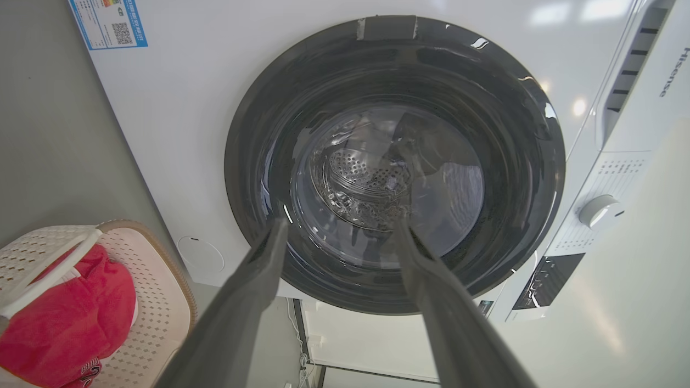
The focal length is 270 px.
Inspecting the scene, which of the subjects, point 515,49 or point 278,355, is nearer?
point 515,49

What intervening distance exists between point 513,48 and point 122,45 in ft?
1.69

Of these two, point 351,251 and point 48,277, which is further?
point 351,251

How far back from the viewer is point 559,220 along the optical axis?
43.2 cm

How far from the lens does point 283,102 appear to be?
361mm

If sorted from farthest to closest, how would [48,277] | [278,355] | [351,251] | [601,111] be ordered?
[278,355]
[351,251]
[601,111]
[48,277]

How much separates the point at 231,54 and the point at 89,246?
0.957 ft

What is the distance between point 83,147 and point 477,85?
1.892ft

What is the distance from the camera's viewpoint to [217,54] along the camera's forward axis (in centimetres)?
36.2

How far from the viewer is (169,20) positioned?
0.35m

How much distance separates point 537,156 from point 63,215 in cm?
67.8

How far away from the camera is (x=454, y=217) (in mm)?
447

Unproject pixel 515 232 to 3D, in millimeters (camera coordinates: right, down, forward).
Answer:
(259, 58, 405)

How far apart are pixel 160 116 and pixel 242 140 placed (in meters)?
0.16

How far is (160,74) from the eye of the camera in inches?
15.25

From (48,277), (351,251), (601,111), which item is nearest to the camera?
(48,277)

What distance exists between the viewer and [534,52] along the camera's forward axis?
0.31 m

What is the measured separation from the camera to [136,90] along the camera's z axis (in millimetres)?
406

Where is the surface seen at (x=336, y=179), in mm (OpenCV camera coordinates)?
(-16, -25, 466)

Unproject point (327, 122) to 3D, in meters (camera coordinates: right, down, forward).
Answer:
(-0.025, -0.104, 0.396)

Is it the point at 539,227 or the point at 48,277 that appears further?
the point at 539,227

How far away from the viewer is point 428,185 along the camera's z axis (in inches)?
17.37

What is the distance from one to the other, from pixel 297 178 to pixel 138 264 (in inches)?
11.47
